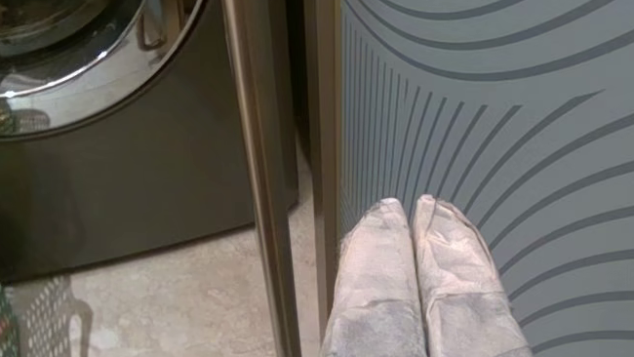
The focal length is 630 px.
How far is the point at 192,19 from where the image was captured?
75.5 cm

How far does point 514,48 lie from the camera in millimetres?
221

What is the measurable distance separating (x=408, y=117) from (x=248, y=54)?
0.324 ft

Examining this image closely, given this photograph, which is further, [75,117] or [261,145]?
[75,117]

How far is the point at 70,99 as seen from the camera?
2.525ft

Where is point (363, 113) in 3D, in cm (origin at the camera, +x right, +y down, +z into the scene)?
(2.9, -4.1, 40.3)

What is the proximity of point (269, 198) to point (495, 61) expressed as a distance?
0.241 metres

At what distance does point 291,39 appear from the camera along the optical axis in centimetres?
85.7

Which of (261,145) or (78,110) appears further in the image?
(78,110)

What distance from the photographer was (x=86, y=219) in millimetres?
909

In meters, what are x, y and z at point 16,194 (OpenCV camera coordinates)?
(-0.391, 0.022, 0.851)

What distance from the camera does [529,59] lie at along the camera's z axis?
0.213 metres

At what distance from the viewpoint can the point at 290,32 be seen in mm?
845

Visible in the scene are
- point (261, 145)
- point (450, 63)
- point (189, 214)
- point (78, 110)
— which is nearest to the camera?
point (450, 63)

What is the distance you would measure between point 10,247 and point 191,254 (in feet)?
0.827

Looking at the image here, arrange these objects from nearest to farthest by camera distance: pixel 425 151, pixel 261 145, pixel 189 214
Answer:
pixel 425 151 < pixel 261 145 < pixel 189 214

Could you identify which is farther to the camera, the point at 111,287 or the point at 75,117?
the point at 111,287

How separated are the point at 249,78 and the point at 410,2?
4.68 inches

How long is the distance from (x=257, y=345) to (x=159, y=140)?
31.2 centimetres

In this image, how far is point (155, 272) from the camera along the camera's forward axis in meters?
0.982

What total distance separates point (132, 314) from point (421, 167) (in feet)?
2.342

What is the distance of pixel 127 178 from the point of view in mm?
881

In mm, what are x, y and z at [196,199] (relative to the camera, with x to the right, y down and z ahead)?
(-176, 31, 942)
